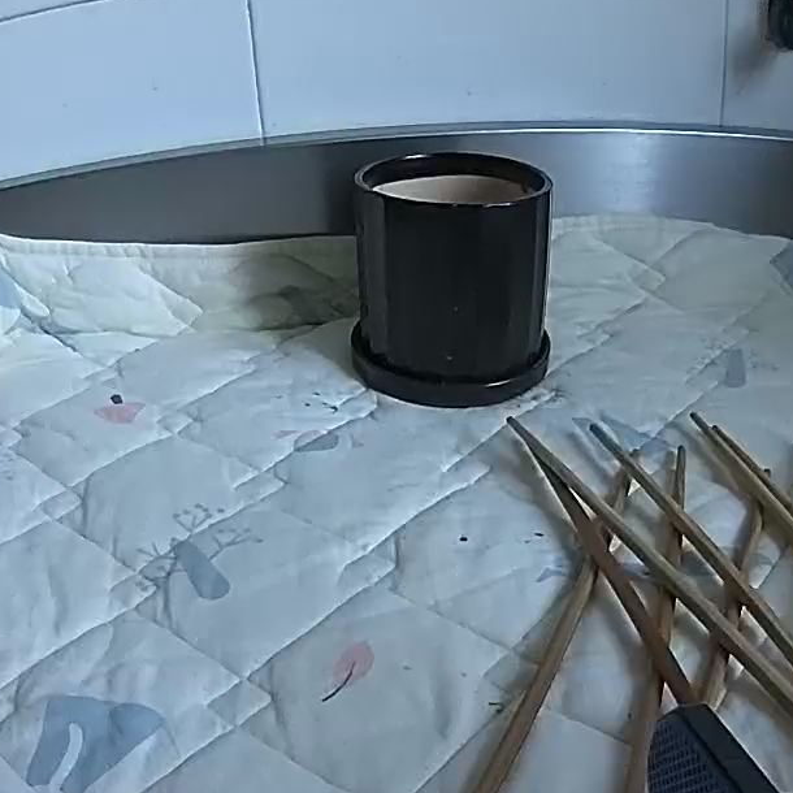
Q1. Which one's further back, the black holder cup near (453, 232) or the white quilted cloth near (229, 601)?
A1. the black holder cup

